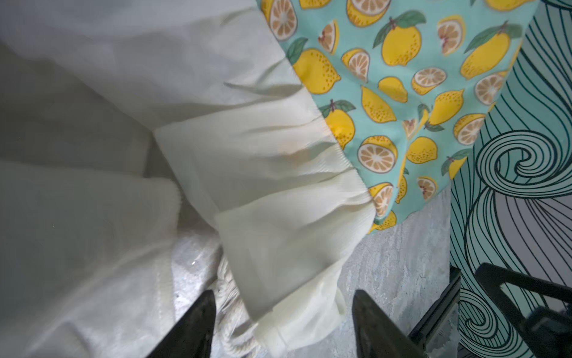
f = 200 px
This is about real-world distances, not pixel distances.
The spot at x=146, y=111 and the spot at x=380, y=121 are 14.4 cm apart.
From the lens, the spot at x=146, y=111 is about 10.8 cm away.
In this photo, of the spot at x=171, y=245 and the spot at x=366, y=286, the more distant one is the spot at x=366, y=286.
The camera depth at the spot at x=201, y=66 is 11.4 cm.
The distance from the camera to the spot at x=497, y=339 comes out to 44.2 cm.
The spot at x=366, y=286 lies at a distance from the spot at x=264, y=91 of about 23.9 cm.
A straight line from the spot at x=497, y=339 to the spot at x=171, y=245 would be 68.2 cm long.
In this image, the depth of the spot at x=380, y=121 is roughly 14.2 cm.
